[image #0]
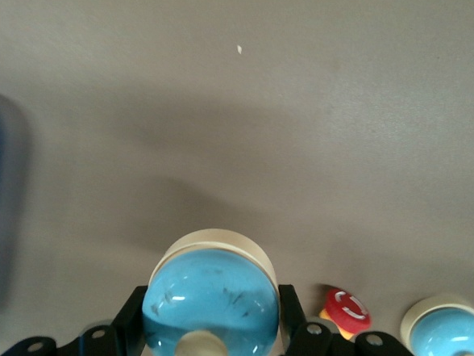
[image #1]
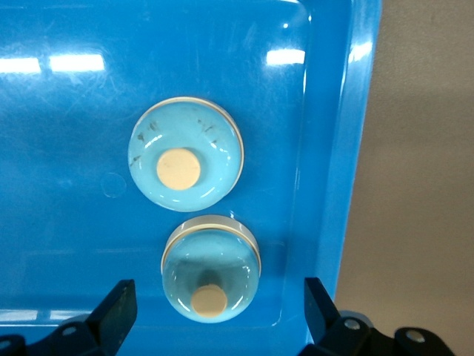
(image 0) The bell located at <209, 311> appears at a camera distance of 0.114 metres.
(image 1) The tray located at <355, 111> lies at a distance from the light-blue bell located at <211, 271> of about 0.111 metres.
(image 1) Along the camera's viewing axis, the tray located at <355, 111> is 0.140 metres out.
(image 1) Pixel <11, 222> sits 0.183 metres from the camera.
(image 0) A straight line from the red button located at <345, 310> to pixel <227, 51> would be 0.216 metres long.
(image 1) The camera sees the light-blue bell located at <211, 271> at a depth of 0.155 metres.
